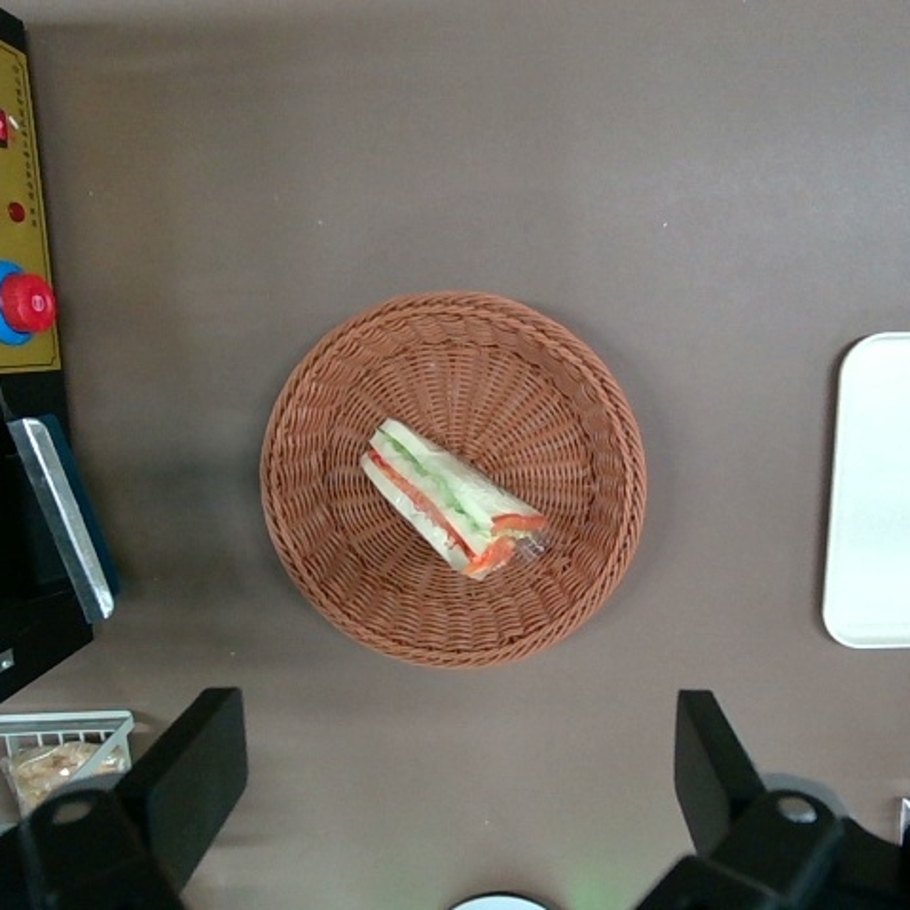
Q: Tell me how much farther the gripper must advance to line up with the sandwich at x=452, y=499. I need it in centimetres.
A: 35 cm
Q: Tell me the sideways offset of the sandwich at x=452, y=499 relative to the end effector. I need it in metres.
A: 0.03 m to the left
